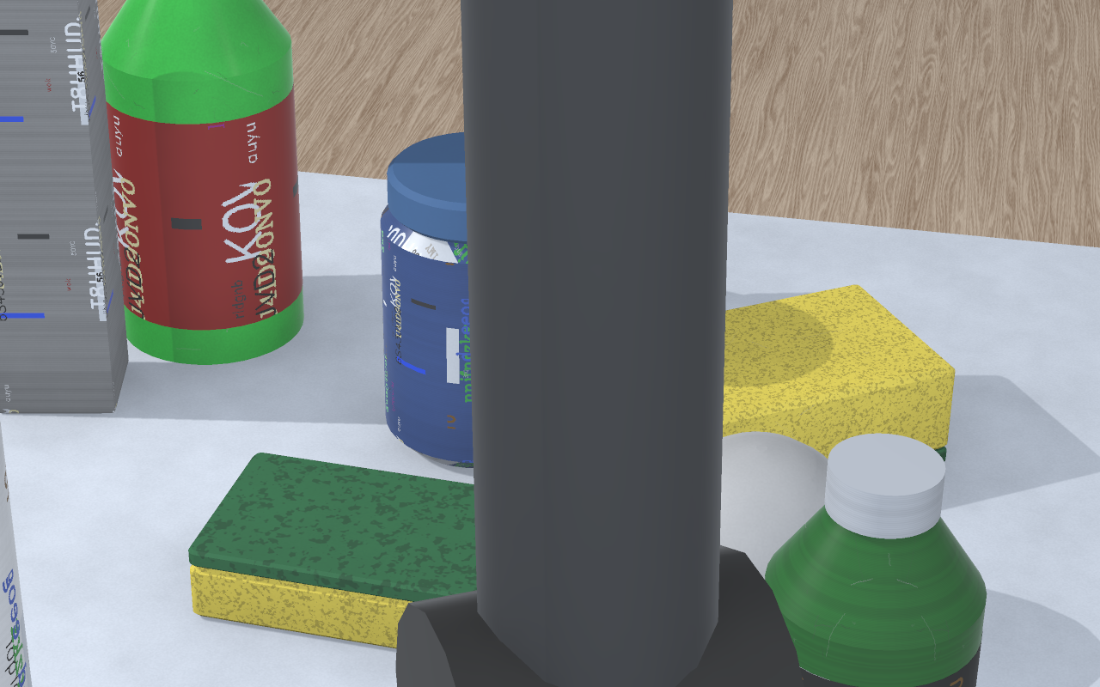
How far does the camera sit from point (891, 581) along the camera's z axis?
0.608 meters

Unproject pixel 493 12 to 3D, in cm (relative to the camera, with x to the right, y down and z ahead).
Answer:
(-0.9, -5.3, 38.6)

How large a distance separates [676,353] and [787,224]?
606 mm

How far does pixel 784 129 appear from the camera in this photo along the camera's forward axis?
8.524ft

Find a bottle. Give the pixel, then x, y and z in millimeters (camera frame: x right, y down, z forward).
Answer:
[881, 575], at (84, 59, 608)

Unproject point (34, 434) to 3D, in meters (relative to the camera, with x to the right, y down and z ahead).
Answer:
(-0.184, 0.033, 0.855)

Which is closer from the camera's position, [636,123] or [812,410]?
[636,123]

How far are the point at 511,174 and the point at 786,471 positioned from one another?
0.338 m

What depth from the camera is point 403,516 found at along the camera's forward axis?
30.12 inches

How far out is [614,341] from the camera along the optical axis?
404 mm

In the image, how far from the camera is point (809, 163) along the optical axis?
2522 mm

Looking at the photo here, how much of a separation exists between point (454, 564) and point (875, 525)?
178 millimetres

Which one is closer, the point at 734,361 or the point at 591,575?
the point at 591,575

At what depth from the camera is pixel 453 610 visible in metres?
0.448

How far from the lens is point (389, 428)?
33.44 inches

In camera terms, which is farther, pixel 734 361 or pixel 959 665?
pixel 734 361

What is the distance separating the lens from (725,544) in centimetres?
71.1

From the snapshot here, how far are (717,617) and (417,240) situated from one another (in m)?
0.370
